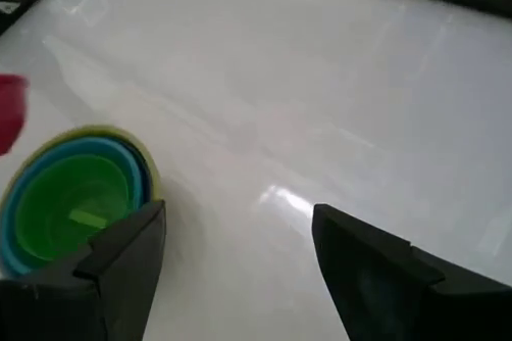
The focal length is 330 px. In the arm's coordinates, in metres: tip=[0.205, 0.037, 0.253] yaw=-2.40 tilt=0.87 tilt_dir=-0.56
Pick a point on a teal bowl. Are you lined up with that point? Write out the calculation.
Teal bowl: at (134, 167)
Where the gripper would land if it went straight down: (298, 287)
Error right in the image ≈ -0.135 m
Error up in the image ≈ 0.104 m
Image right, in the arm's axes = (cos(yaw), sin(yaw)) = (cos(-2.40), sin(-2.40)) = (-0.737, -0.675)
Image up, in the arm's axes = (-sin(yaw), cos(yaw)) = (0.675, -0.737)
Move = error right × image right + error up × image up = -0.135 × (-0.737, -0.675) + 0.104 × (0.675, -0.737) = (0.170, 0.014) m
Target = tip + move = (0.205, 0.037) + (0.170, 0.014) = (0.375, 0.051) m
Length of the move = √(0.170² + 0.014²) = 0.171 m
Lined up (within 0.02 m)? 0.171 ≥ 0.02, so no
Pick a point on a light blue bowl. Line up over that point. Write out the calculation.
Light blue bowl: at (9, 240)
Where the gripper would land if it went straight down: (298, 287)
Error right in the image ≈ -0.270 m
Error up in the image ≈ 0.043 m
Image right, in the arm's axes = (cos(yaw), sin(yaw)) = (cos(-2.40), sin(-2.40)) = (-0.737, -0.675)
Image up, in the arm's axes = (-sin(yaw), cos(yaw)) = (0.675, -0.737)
Move = error right × image right + error up × image up = -0.270 × (-0.737, -0.675) + 0.043 × (0.675, -0.737) = (0.228, 0.151) m
Target = tip + move = (0.205, 0.037) + (0.228, 0.151) = (0.433, 0.188) m
Length of the move = √(0.228² + 0.151²) = 0.273 m
Lined up before moving (within 0.02 m)? 0.273 ≥ 0.02, so no
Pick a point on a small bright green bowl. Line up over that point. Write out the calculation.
Small bright green bowl: at (70, 203)
Where the gripper would land if it went straight down: (298, 287)
Error right in the image ≈ -0.243 m
Error up in the image ≈ 0.094 m
Image right, in the arm's axes = (cos(yaw), sin(yaw)) = (cos(-2.40), sin(-2.40)) = (-0.737, -0.675)
Image up, in the arm's axes = (-sin(yaw), cos(yaw)) = (0.675, -0.737)
Move = error right × image right + error up × image up = -0.243 × (-0.737, -0.675) + 0.094 × (0.675, -0.737) = (0.243, 0.095) m
Target = tip + move = (0.205, 0.037) + (0.243, 0.095) = (0.448, 0.132) m
Length of the move = √(0.243² + 0.095²) = 0.261 m
Lined up before moving (within 0.02 m)? 0.261 ≥ 0.02, so no
